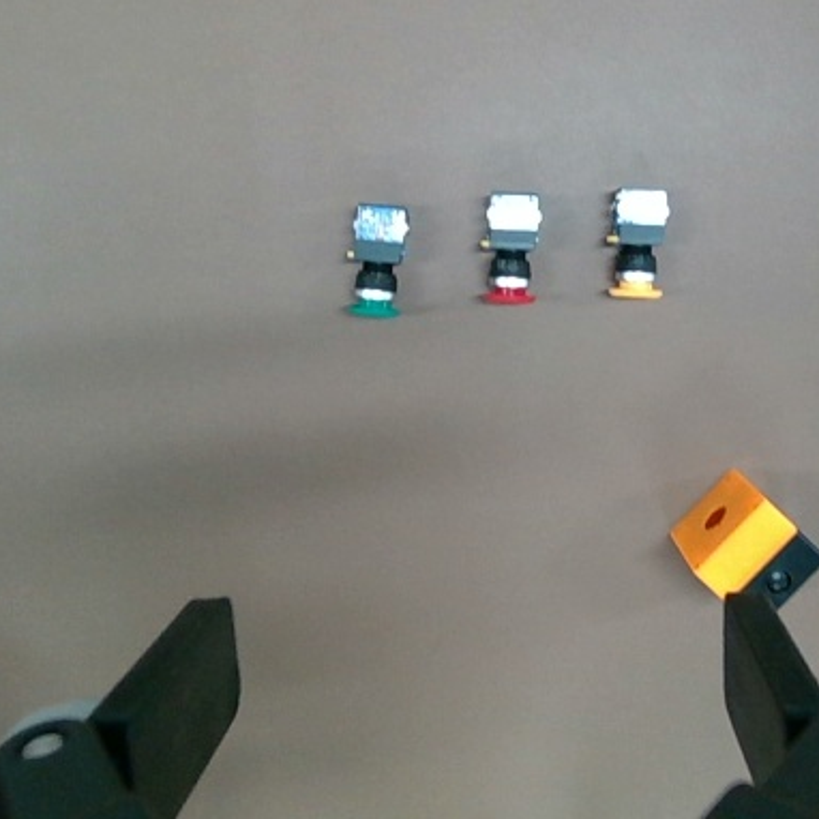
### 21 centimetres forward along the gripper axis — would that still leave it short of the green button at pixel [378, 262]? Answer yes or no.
Yes.

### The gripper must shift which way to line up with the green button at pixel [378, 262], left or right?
Left.

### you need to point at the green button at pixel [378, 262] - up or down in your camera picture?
Up.

